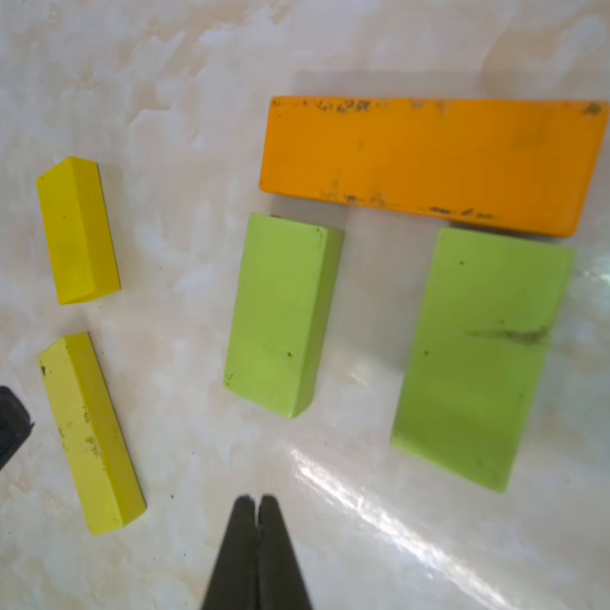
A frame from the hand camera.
How long is the lime green block located at column 498, row 279 from one end to the other?
A: 3.1 cm B: 1.7 cm C: 10.9 cm D: 5.8 cm
D

Which is farther away in this picture, the lime green block located at column 498, row 279 or the yellow block located at column 103, row 474?
A: the lime green block B: the yellow block
B

What size is the orange block located at column 494, row 163 along its longest edge?
A: 4.1 cm B: 8.6 cm
B

how far is it the orange block located at column 494, row 163 to the yellow block located at column 103, row 474
A: 19.0 cm B: 2.0 cm C: 9.0 cm D: 4.3 cm
A

